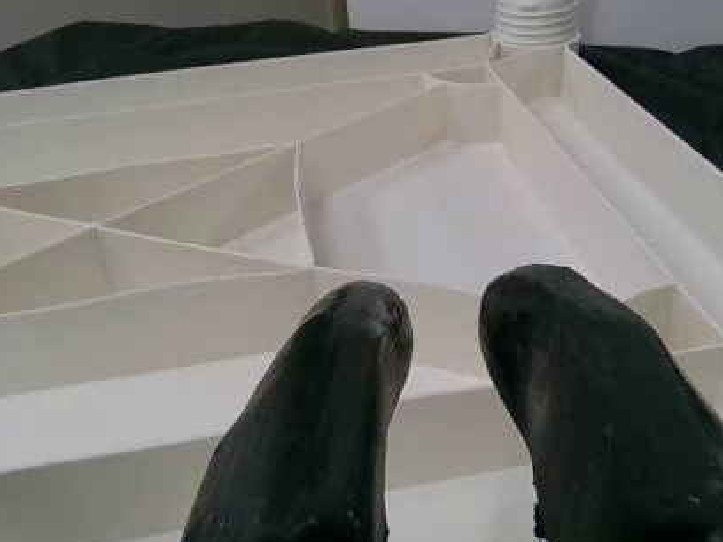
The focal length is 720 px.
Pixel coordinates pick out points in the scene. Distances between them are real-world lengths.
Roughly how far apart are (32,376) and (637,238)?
0.601ft

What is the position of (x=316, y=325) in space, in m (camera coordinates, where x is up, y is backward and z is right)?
(-0.006, -0.083, -0.005)

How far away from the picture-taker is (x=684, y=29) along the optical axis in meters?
0.452

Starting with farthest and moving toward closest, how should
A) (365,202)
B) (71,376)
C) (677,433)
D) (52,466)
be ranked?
(365,202)
(71,376)
(52,466)
(677,433)

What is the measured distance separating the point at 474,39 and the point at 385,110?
0.359ft

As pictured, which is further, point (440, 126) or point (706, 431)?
point (440, 126)

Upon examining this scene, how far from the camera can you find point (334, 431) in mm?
66

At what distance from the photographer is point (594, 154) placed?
1.054 ft

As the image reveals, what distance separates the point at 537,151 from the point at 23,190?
202mm

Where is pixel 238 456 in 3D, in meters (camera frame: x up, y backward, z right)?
(-0.017, -0.068, -0.011)

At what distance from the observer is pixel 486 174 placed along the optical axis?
305 millimetres

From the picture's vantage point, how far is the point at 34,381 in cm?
21.2

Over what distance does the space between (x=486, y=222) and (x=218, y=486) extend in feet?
0.715

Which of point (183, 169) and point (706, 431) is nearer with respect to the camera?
point (706, 431)

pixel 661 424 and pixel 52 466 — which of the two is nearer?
pixel 661 424

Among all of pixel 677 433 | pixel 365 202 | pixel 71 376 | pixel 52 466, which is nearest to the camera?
pixel 677 433

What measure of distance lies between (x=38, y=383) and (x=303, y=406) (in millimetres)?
170

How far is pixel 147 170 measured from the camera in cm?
28.3

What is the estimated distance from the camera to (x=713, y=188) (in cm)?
24.5

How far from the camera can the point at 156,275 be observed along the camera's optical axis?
0.768 ft

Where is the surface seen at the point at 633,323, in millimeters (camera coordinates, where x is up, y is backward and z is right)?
(-6, -76, 29)

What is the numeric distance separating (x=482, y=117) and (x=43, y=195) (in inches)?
7.45

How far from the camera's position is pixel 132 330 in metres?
0.209
